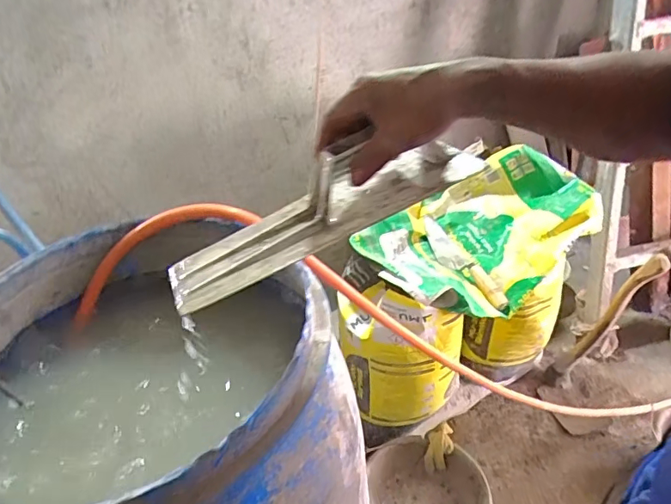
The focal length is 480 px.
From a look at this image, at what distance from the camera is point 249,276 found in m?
0.410

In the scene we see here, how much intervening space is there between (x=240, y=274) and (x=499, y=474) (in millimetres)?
1221

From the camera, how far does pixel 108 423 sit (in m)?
0.532

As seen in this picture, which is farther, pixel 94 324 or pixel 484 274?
pixel 484 274

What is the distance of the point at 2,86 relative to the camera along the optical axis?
102.0 cm

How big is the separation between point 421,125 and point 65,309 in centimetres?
56.8

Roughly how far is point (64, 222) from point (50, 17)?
46.0cm

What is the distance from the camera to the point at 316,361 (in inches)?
18.69

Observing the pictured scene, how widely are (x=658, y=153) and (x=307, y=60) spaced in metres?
1.122

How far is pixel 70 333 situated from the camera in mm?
664

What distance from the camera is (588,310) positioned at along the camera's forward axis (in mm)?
1629

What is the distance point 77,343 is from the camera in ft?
2.149

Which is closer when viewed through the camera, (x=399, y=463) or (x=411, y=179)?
(x=411, y=179)

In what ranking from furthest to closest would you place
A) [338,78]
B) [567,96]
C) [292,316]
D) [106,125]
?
[338,78]
[106,125]
[292,316]
[567,96]

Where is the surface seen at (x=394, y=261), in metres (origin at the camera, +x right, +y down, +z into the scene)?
(0.147, 0.022, 1.194)

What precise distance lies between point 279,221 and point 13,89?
0.919m

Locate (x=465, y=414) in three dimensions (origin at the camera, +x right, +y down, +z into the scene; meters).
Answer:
(0.394, 0.495, 1.461)

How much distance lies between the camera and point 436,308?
1.021m

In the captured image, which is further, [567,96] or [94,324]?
[94,324]

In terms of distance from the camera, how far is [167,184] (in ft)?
4.337

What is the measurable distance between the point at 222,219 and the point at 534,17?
155.8cm

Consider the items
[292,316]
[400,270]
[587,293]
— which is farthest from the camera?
[587,293]

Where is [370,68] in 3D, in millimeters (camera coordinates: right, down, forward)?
(112, -585, 1533)
